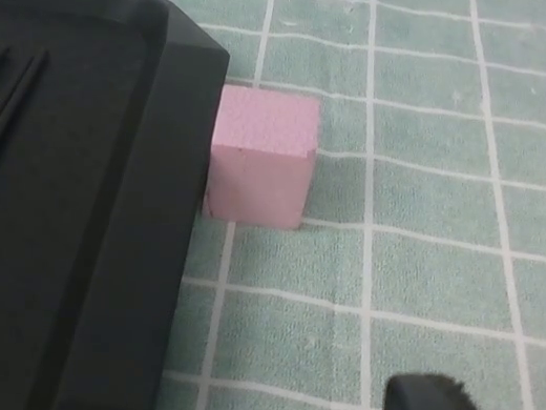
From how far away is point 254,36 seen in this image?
0.448m

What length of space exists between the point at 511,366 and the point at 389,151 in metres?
0.111

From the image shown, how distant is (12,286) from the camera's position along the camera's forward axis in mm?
301

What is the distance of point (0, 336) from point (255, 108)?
123 mm

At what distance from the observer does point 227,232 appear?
1.120 ft

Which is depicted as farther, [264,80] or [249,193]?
[264,80]

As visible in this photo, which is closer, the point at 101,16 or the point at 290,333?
the point at 290,333

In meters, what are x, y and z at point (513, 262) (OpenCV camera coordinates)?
(0.083, 0.020, 0.347)

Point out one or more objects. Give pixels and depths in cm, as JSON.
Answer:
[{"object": "pale pink cube", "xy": [263, 152], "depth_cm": 32.7}, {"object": "black tray", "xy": [105, 242], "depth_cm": 29.0}]

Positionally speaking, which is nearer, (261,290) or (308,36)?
(261,290)

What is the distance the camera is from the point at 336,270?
333 millimetres

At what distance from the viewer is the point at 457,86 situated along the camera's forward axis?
430 mm

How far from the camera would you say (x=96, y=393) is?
0.247m

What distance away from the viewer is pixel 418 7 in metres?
0.482

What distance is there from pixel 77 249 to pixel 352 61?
0.178 m

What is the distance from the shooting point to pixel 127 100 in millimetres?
387

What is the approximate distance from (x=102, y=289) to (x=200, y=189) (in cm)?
5.7

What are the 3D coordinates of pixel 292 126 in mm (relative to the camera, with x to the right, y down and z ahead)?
(7, -27, 338)
